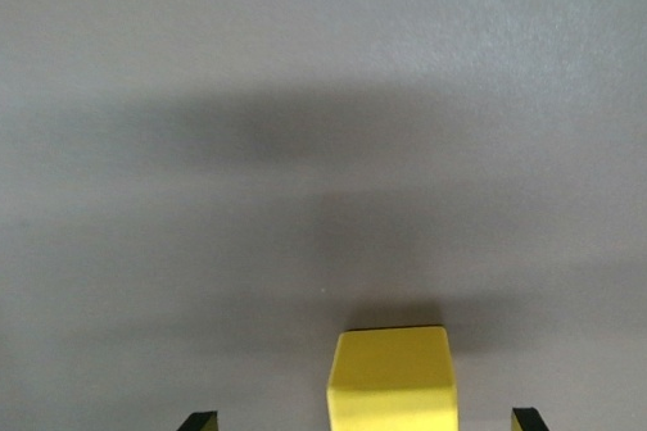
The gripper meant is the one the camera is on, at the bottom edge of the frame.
What is the separation between the fingertips and the yellow block near (390, 389)? Reply in plain English.
Answer:
approx 2.5cm
